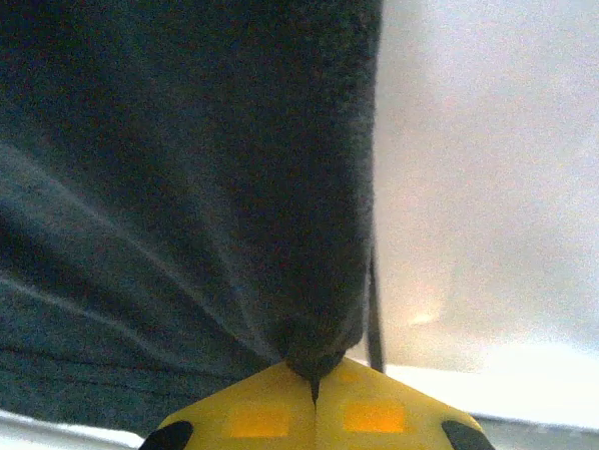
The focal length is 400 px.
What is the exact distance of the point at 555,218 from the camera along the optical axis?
0.220 ft

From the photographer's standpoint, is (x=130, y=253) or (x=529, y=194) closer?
(x=529, y=194)

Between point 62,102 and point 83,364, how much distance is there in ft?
0.342

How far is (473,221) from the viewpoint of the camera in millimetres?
72

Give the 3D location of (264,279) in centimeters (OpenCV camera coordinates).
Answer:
(-0.7, 1.2, 8.6)

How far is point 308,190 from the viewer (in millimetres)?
71

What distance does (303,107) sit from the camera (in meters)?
0.063

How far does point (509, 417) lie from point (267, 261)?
0.076 meters

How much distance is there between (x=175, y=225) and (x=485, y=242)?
6.6 cm

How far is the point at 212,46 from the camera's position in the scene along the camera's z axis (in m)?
0.062

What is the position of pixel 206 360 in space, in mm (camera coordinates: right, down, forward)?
(-28, 41, 119)

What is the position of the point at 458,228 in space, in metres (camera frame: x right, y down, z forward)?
(0.030, 0.001, 0.074)

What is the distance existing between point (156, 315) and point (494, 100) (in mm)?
102

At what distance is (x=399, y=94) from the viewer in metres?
0.062

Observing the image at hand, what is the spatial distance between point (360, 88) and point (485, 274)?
4.5 cm

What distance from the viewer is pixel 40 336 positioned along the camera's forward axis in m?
0.142

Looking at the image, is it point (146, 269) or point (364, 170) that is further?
point (146, 269)

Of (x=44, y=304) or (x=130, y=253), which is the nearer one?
(x=130, y=253)

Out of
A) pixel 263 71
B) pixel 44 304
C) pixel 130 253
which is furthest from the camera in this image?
pixel 44 304

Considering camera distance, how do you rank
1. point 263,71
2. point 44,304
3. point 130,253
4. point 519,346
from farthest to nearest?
1. point 44,304
2. point 130,253
3. point 519,346
4. point 263,71

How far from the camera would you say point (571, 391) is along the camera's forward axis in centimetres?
8.8

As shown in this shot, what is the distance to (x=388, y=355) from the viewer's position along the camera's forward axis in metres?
0.098

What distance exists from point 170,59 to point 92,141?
30 millimetres
